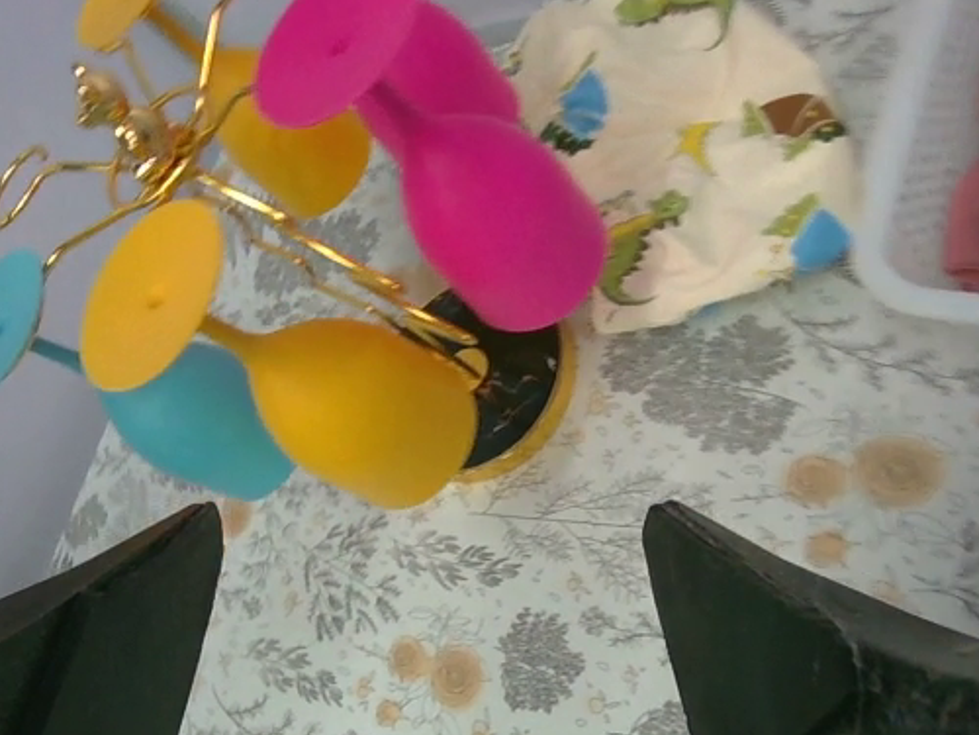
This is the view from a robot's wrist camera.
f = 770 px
After flipping this image so left swaps with right, is the dinosaur-print cloth at (690, 116) on the right or left?
=> left
A hand reaching in from which edge of the photo is more likely to knock the white slotted basket at (929, 138), right or left?
=> right
